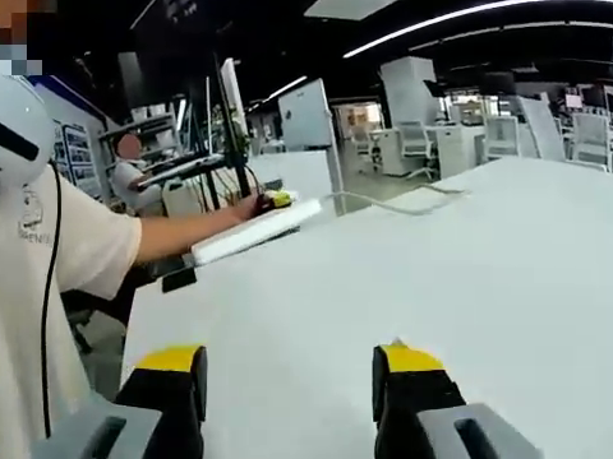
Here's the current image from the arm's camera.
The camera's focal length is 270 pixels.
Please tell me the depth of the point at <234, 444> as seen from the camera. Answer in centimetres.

11.7 cm

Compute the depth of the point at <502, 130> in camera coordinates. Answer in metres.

2.431 m

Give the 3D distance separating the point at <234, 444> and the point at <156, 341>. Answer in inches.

5.6 in

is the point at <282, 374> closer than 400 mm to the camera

yep

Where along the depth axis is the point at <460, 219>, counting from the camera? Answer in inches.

14.1 in

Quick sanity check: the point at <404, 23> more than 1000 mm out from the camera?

yep

